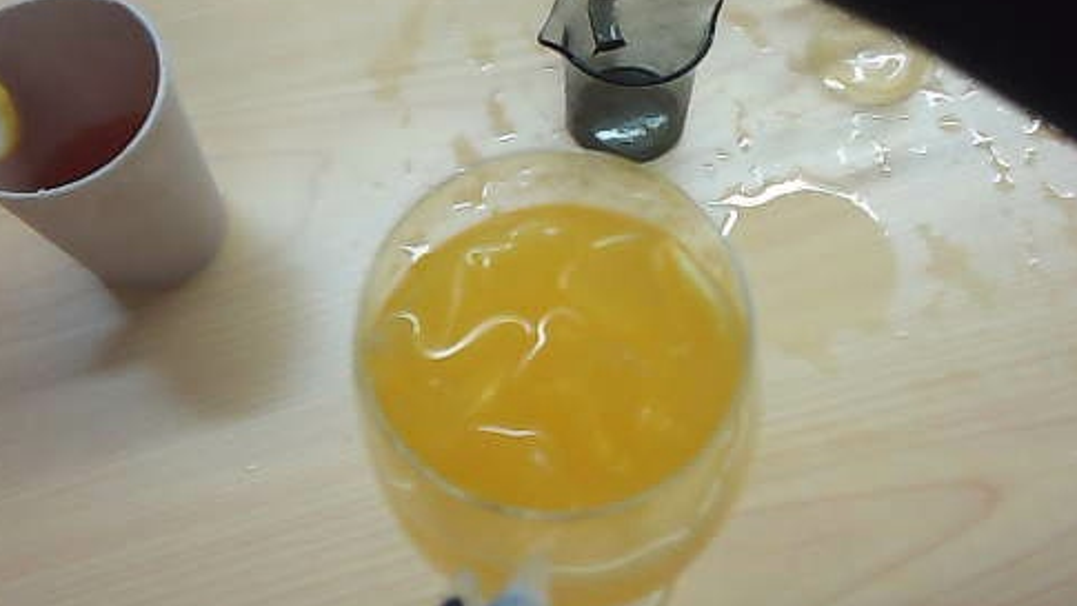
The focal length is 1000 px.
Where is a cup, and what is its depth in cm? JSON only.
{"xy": [105, 174], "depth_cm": 29.5}
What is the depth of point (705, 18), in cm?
36.7
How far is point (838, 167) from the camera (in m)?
0.404
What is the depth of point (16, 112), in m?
0.340
